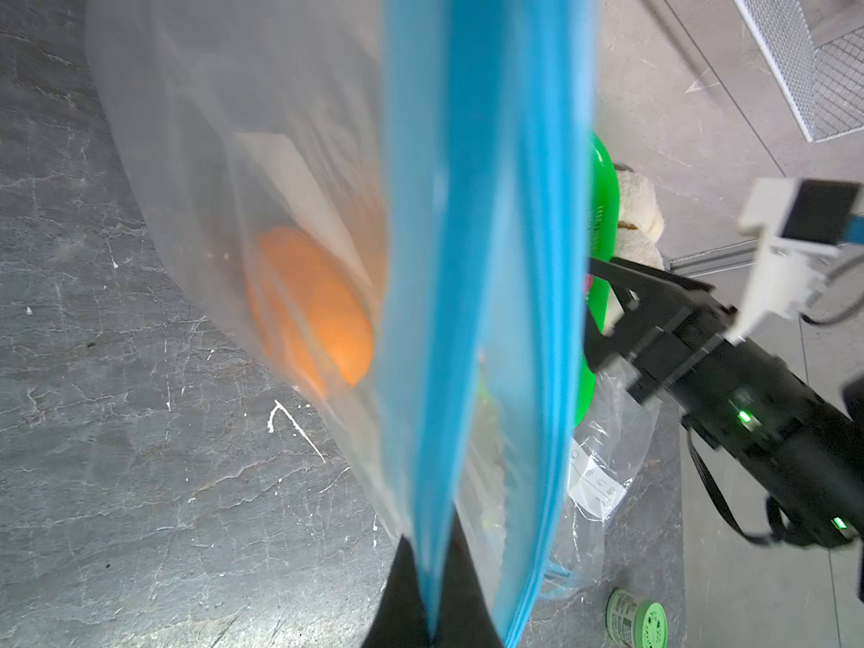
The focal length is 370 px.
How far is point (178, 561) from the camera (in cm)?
27.0
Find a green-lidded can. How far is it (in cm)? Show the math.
Pixel: (638, 627)
Edges: (605, 615), (667, 638)
Apparent size = √((667 − 605)² + (638 − 615)²) = 66 px
Real size ≈ 8.6 cm
Depth = focal length × real size / apparent size = 370 × 8.6 / 66 = 48.2 cm
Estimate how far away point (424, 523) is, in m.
0.082
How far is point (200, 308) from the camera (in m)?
0.298
